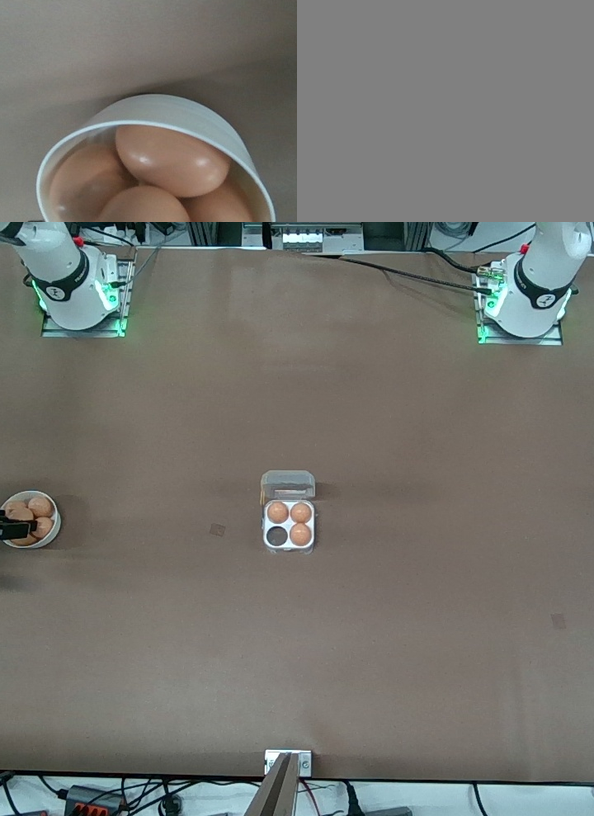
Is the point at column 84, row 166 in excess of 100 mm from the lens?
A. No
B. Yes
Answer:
B.
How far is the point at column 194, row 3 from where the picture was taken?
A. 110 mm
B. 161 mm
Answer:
B.
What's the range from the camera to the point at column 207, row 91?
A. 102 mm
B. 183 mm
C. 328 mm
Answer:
B.
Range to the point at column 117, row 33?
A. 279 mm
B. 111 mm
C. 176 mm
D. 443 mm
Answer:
C.
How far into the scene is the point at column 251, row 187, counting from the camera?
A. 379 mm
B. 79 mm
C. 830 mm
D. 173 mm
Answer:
D.
